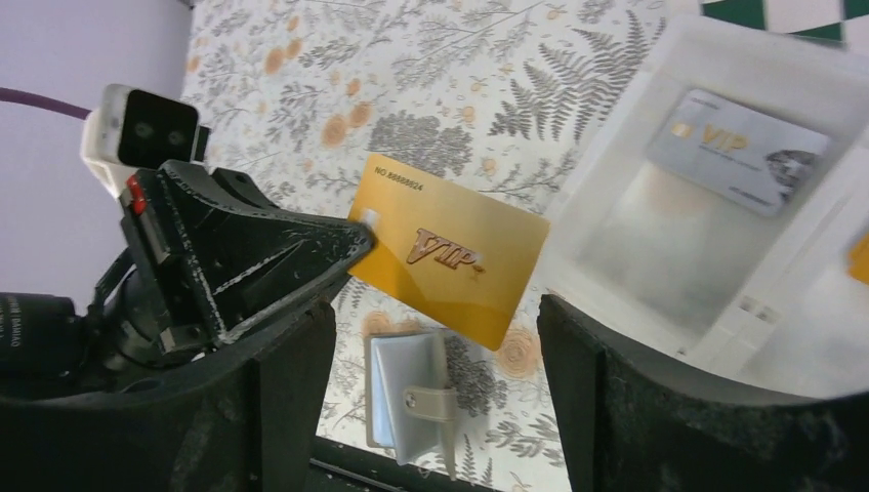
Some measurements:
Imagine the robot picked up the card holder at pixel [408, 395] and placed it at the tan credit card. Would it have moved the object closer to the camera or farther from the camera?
closer

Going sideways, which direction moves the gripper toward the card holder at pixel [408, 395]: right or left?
left

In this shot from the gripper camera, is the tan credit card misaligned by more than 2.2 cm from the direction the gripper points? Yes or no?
No.

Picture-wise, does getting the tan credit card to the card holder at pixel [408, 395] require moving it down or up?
down

